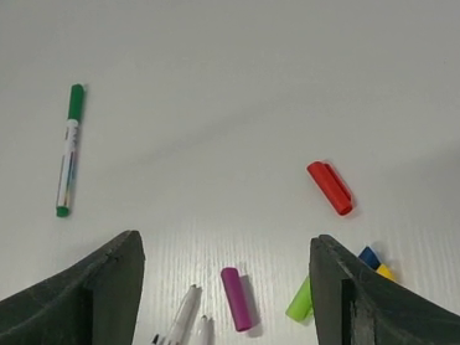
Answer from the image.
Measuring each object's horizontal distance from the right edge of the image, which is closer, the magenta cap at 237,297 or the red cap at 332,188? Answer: The red cap.
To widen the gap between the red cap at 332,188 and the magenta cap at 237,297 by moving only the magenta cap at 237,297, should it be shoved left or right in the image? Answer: Left.
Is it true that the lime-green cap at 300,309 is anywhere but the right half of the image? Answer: No.
